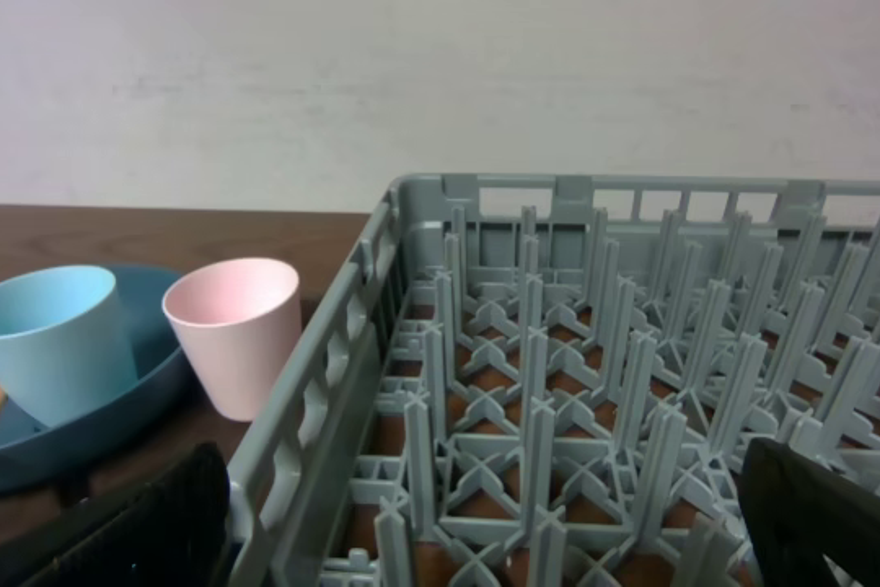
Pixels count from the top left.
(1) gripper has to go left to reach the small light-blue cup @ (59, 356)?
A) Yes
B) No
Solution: A
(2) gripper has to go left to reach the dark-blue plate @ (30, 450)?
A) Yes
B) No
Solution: A
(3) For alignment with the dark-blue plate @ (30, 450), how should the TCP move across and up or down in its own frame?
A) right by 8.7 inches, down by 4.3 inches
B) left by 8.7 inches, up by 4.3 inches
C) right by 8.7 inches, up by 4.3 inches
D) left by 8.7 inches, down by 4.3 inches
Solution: D
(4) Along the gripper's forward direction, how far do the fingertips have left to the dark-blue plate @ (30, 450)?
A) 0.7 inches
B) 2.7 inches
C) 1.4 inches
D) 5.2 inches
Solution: D
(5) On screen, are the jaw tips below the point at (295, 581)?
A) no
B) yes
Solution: A
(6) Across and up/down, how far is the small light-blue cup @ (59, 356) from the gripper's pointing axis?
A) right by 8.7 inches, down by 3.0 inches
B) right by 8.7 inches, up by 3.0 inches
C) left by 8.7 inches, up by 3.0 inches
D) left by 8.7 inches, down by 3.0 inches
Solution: D
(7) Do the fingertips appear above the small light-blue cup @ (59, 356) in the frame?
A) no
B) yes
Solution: A
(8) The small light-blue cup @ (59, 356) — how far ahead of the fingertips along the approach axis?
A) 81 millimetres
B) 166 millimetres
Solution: B
